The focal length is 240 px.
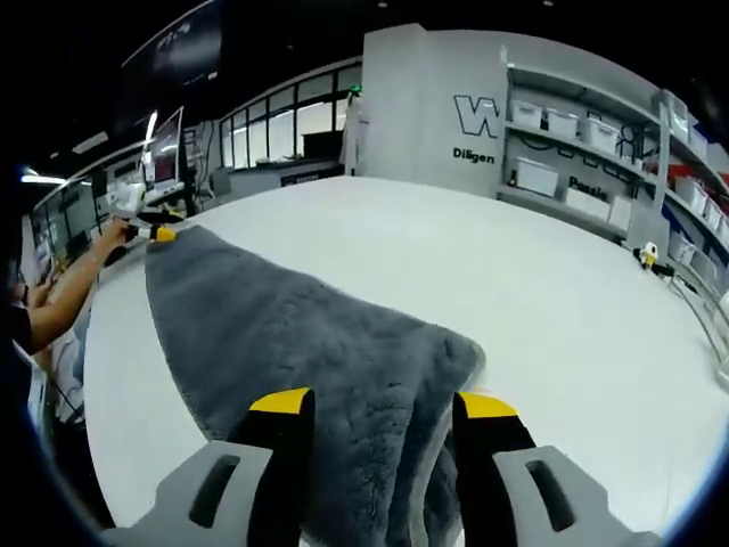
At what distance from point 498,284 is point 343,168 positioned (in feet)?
9.238

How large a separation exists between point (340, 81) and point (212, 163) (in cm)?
474.1

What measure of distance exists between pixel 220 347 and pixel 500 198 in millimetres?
2583

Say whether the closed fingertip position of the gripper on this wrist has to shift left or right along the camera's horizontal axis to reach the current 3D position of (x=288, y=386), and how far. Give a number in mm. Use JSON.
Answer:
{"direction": "left", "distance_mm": 77}

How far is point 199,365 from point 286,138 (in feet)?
17.078

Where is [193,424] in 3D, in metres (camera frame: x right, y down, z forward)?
(-0.140, 0.106, 0.118)

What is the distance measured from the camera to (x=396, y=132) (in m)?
2.391

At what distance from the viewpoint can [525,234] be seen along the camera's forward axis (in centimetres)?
50.5

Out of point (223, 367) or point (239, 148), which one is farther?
point (239, 148)

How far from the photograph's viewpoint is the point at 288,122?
3804 mm

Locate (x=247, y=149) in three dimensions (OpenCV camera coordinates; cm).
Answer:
(-329.4, -339.5, 475.5)

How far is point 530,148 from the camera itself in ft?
5.853

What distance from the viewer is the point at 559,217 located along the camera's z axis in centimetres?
184.1

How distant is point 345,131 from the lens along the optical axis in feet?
7.602

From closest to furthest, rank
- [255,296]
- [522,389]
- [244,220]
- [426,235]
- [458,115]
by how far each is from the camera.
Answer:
1. [522,389]
2. [255,296]
3. [426,235]
4. [244,220]
5. [458,115]

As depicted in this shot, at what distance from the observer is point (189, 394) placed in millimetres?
134

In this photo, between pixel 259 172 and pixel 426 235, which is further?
pixel 259 172

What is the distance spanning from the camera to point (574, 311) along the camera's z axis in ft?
0.807

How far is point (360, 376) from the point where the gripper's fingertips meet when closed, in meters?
0.046

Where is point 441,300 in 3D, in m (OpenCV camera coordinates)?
(0.071, 0.018, 0.266)

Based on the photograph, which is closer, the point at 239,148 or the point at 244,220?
the point at 244,220

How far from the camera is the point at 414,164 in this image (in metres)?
2.525

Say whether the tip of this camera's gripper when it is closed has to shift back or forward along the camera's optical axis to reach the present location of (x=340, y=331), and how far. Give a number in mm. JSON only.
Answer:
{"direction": "forward", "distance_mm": 82}

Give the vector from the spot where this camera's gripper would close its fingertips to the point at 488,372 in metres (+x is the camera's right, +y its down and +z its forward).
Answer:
(0.082, 0.019, 0.051)

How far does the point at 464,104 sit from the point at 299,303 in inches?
108.06

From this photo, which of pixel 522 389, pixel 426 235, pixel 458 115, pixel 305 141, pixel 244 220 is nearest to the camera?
pixel 522 389

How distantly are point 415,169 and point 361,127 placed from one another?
31.74 inches
